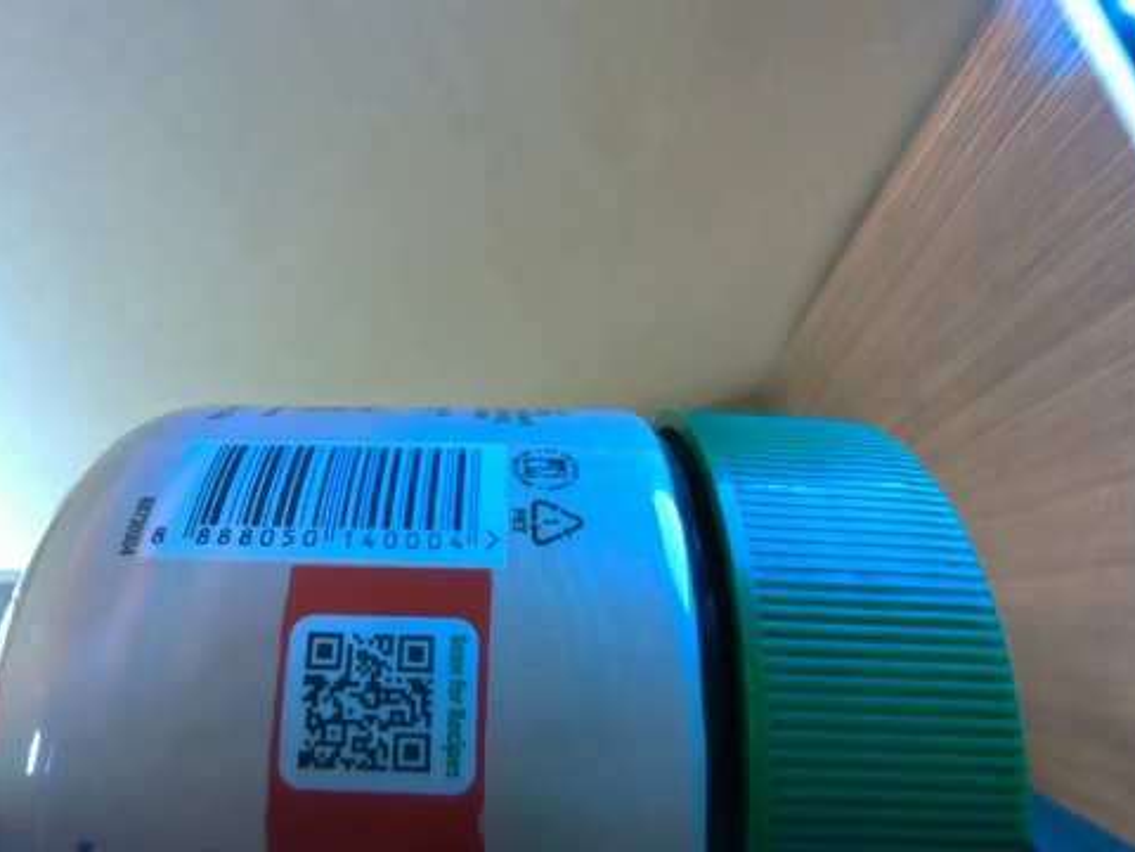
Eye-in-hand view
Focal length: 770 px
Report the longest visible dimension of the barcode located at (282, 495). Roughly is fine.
1 in
